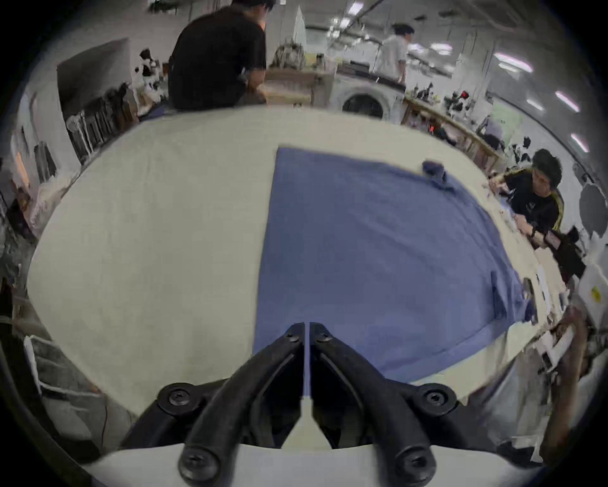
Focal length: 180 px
Operator: What's the distance between pixel <180, 142> and pixel <332, 141>? In millimeters, please. Number only.
Robot: 410
Operator: What depth would a depth sensor at the camera report for pixel <354, 190>? In millimeters, please. Number only.
Robot: 324
Operator: How long would a straight line from pixel <388, 150> to pixel <181, 107> be? In millimeters, please. Number only.
Robot: 906
